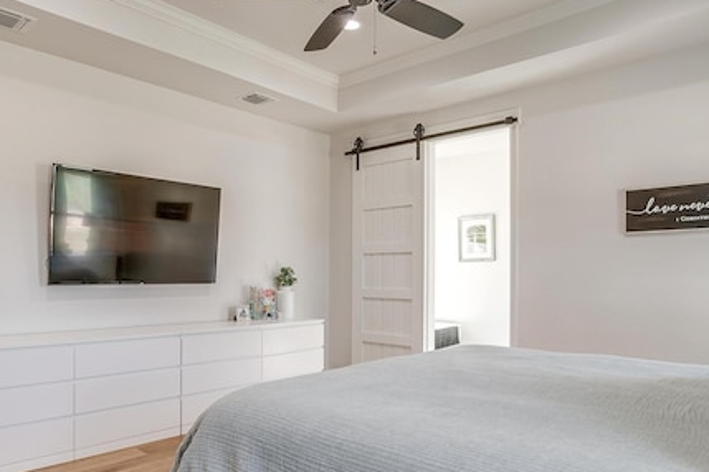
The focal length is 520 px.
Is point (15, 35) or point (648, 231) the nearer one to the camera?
point (15, 35)

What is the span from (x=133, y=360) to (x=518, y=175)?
3.12 m

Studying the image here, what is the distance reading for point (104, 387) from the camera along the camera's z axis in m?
3.04

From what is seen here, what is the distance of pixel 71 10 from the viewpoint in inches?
116

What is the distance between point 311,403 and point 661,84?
338 cm

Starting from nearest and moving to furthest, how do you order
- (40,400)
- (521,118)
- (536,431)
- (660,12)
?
(536,431) < (40,400) < (660,12) < (521,118)

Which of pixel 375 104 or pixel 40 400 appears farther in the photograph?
pixel 375 104

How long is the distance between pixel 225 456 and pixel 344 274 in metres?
3.94

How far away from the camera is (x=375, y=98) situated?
451 centimetres

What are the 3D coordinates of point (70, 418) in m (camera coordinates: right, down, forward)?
(-1.70, 1.09, 2.87)

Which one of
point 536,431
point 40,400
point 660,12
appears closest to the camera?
point 536,431

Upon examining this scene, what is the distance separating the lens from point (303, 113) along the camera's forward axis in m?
4.74

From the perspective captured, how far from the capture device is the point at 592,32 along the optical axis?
3522mm

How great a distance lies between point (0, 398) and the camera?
258 cm

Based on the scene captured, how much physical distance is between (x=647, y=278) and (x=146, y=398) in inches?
133

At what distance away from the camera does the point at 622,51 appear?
3.65 m

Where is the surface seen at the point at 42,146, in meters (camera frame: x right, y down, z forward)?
(-2.06, -0.60, 3.29)

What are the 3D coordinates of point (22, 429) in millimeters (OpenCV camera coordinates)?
(-1862, 1086, 2654)

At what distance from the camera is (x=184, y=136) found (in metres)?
4.16

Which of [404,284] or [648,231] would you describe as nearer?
[648,231]

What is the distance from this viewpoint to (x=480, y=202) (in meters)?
6.48

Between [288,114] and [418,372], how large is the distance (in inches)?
131

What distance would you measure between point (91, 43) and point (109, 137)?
670 mm
